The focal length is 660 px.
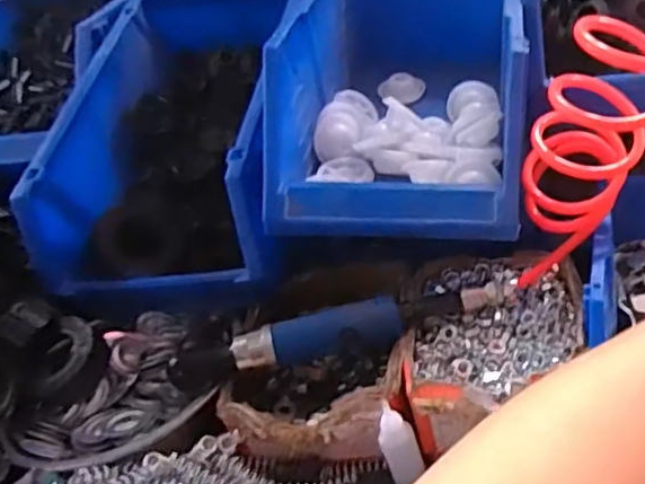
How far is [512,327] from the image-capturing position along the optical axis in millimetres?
524

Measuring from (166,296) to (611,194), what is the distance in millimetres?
380

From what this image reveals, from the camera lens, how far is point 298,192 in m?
0.534

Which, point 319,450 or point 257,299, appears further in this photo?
point 257,299

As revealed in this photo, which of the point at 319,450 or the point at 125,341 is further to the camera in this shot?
the point at 125,341

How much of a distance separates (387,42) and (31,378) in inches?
18.51

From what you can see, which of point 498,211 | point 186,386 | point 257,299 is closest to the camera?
point 498,211

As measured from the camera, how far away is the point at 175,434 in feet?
1.706

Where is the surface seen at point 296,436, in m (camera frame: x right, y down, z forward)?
(-0.013, 0.141, 0.506)

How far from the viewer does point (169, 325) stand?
0.630 metres

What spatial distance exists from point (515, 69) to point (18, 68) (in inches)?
24.21

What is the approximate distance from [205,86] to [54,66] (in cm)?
24.5

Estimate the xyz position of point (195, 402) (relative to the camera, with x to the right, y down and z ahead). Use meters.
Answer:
(-0.085, 0.117, 0.532)

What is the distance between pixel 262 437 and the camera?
50.3cm

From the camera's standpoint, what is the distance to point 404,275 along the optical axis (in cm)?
59.5

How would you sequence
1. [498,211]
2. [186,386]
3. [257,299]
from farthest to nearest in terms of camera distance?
[257,299] → [186,386] → [498,211]

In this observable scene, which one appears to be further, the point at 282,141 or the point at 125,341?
the point at 125,341

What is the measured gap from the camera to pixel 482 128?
0.573m

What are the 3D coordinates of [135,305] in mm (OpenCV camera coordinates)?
(-150, 54, 639)

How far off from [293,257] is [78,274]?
18.7 cm

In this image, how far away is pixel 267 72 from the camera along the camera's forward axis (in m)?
0.532

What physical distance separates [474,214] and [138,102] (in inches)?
15.63

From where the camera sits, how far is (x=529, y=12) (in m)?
0.545
